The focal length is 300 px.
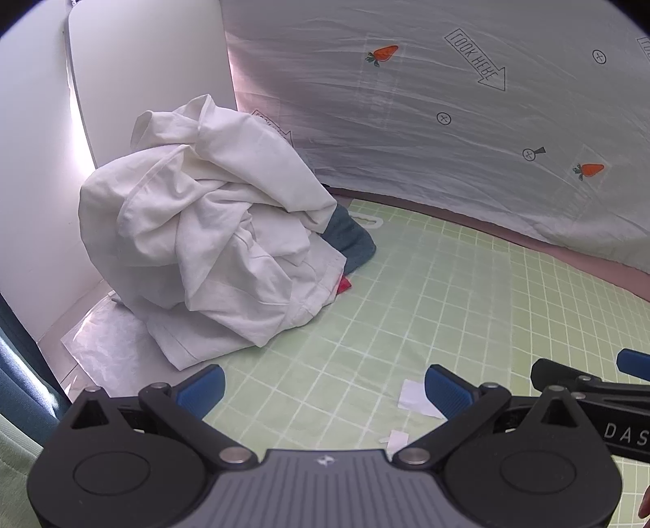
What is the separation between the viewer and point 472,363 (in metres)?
0.359

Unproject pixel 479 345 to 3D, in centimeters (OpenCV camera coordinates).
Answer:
(21.6, 7.1, 37.9)

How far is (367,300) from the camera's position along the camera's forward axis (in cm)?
45.0

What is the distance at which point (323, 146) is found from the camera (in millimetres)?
679

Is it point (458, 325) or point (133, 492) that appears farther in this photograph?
point (458, 325)

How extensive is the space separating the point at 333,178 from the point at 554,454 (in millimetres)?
751

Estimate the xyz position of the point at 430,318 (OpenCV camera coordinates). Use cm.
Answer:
(15.4, 3.6, 41.9)

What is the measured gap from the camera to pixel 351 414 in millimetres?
317

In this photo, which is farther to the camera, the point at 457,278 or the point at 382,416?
the point at 457,278

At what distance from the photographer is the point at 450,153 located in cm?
56.0

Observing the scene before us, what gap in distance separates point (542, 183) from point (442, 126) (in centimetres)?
24.9

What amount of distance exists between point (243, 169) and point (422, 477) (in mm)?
355

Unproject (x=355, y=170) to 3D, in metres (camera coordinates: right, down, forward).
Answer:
(0.076, -0.301, 0.692)

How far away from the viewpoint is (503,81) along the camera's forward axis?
0.383 meters

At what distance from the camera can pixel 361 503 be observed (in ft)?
0.151

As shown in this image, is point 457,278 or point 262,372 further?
point 457,278

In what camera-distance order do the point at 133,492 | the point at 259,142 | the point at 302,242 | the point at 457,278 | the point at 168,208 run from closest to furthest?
the point at 133,492 < the point at 168,208 < the point at 259,142 < the point at 302,242 < the point at 457,278

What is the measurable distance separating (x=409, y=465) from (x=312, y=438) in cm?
26.9

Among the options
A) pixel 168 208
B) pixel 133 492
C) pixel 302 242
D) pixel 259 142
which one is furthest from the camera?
pixel 302 242

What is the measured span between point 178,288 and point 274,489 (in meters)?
0.363

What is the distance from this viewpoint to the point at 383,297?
455 mm

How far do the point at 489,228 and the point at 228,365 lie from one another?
597 millimetres

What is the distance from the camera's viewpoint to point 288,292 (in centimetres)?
38.3
